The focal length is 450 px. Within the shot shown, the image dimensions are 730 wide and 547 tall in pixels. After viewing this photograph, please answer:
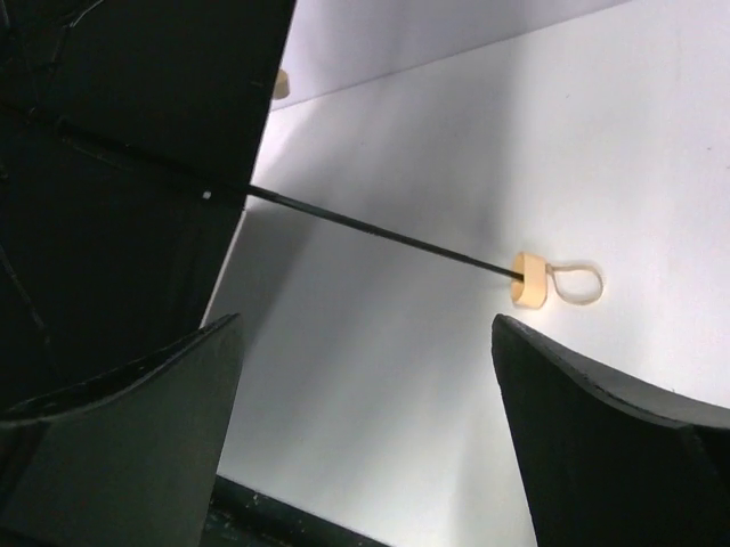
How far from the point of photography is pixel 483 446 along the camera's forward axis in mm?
377

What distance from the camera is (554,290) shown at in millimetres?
417

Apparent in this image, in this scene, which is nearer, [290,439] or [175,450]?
[175,450]

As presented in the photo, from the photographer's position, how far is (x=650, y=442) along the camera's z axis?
6.7 centimetres

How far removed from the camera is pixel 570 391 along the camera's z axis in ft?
0.306

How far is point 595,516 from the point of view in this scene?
0.278ft

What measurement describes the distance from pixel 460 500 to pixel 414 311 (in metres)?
0.191

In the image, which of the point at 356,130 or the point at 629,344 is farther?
the point at 356,130

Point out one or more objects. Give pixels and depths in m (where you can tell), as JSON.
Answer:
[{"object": "thin black shaft", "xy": [376, 231]}, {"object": "tan handle", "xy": [529, 280], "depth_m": 0.427}]

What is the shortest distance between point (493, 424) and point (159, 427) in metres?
0.338

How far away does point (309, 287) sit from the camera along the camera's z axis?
589 millimetres

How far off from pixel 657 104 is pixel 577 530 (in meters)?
0.515

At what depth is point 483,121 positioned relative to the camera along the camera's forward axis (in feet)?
1.942

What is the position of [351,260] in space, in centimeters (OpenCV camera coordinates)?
(-2.4, -2.1, 57.6)

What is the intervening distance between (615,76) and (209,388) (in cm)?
58.0

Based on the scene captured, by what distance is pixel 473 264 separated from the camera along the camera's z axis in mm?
431

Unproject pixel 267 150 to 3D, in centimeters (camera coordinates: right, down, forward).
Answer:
(-19.8, -24.3, 85.9)

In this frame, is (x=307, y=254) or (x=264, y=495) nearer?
(x=264, y=495)
